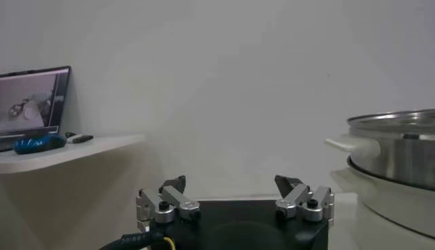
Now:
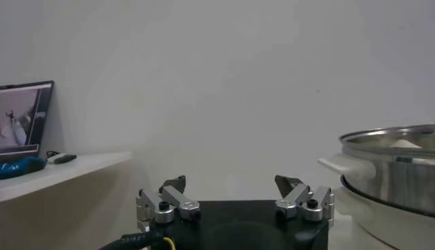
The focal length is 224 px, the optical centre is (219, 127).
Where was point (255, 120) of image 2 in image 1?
[265, 105]
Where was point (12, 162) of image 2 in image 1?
[37, 138]
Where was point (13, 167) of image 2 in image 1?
[38, 143]
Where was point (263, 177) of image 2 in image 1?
[271, 161]
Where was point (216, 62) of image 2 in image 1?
[227, 47]
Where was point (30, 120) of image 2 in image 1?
[50, 103]
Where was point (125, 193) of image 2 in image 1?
[138, 175]
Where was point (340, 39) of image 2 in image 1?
[354, 22]
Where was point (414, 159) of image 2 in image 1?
[421, 136]
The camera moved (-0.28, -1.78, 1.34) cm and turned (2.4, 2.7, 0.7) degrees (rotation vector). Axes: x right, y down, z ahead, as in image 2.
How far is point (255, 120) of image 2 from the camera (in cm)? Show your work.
In image 1: (265, 105)
Lens distortion: small
Without the rotation = (265, 105) rotated by (-2.4, -2.7, -0.7) degrees = (254, 114)
Parallax in y = 114 - 120 = -6 px, too small to triangulate
Depth by eye: about 62.9 cm
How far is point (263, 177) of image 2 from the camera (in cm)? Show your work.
In image 1: (271, 161)
Lens distortion: small
Without the rotation = (271, 161) rotated by (-2.4, -2.7, -0.7) degrees = (261, 170)
Parallax in y = 170 - 177 = -7 px, too small to triangulate
Depth by eye: about 63.7 cm
